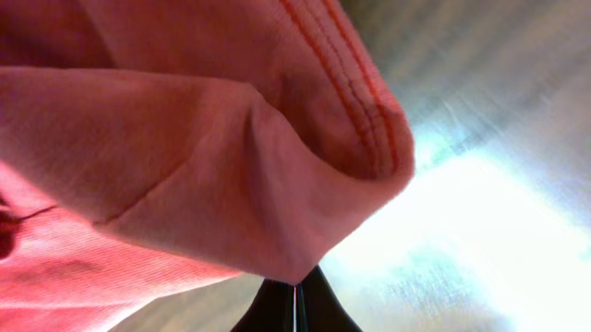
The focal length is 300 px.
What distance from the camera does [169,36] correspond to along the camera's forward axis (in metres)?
0.077

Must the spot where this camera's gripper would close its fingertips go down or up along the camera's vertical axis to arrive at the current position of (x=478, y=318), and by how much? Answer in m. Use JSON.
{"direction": "down", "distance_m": 0.023}

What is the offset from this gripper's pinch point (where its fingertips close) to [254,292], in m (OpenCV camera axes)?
(-0.014, 0.014, 0.019)

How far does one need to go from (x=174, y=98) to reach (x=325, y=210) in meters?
0.051

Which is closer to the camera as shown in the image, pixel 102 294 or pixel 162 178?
pixel 162 178

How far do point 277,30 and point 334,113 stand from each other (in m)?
0.025

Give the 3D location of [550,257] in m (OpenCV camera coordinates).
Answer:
(0.083, 0.030, 0.095)

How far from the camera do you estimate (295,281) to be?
0.244 feet

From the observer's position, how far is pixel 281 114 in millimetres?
83

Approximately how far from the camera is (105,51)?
3.12 inches

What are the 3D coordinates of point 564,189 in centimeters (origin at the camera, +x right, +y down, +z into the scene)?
(7.7, 0.7, 8.4)

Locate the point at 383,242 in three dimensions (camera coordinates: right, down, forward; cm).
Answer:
(3.0, 2.5, 9.8)

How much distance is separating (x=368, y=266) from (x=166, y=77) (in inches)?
3.44

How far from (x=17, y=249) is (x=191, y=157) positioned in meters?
0.070

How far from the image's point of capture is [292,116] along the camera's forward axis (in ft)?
0.271

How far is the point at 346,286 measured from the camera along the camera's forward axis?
10.9cm

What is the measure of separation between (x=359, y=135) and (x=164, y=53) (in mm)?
56

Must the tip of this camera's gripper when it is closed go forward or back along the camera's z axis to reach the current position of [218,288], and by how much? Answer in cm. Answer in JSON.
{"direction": "forward", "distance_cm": 2.0}

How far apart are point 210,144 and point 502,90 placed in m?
0.075

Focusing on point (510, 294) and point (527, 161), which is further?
point (510, 294)

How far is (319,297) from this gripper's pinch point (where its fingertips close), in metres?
0.029

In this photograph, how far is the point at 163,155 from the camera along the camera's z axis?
0.259 feet

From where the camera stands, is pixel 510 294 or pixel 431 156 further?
pixel 510 294

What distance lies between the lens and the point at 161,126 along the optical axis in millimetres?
78

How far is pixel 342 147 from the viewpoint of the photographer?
82 millimetres
